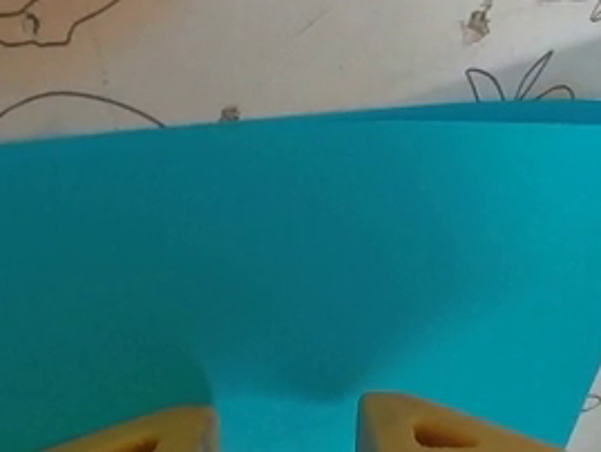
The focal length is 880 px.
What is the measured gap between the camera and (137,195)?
2.95 inches

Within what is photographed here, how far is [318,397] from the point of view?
101 millimetres

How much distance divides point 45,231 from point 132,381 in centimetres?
2.0

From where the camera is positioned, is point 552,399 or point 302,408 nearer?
point 302,408

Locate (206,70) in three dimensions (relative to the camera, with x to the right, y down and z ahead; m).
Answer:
(-0.008, -0.013, 0.074)

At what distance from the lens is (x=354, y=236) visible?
0.091m

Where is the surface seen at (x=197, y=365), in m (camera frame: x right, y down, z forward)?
(-0.010, 0.013, 0.088)

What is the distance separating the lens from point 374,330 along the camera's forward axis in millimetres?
100

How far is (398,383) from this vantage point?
108 mm

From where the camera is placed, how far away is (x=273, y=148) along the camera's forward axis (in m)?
0.081

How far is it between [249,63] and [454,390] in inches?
2.23

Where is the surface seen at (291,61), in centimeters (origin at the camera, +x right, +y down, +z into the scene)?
(-0.1, -1.5, 7.9)

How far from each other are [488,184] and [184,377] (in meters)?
0.039

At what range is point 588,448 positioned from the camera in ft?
0.535

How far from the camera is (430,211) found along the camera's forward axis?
0.096 metres

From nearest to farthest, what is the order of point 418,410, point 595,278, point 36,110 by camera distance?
point 36,110 < point 418,410 < point 595,278

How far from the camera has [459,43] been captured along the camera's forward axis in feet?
0.303

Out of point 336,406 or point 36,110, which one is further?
point 336,406

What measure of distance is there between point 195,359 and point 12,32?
3.9 centimetres

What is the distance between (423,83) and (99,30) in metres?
0.038

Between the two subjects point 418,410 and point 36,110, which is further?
point 418,410

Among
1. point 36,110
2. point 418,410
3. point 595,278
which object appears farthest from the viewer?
point 595,278
